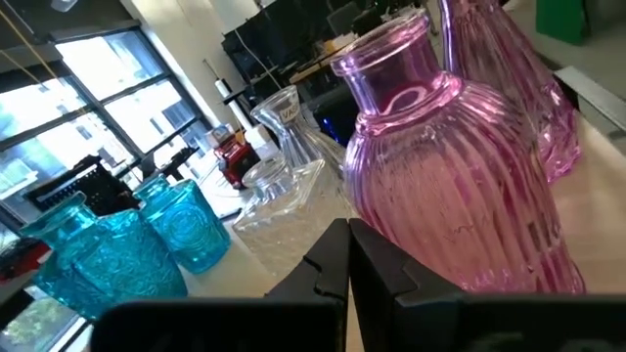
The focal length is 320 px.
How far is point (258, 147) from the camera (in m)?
4.02
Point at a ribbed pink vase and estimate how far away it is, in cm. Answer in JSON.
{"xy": [446, 185], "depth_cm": 9.1}
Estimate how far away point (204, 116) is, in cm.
460.0
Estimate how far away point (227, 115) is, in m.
4.62
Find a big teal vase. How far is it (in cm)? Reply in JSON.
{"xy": [177, 210], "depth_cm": 29.0}
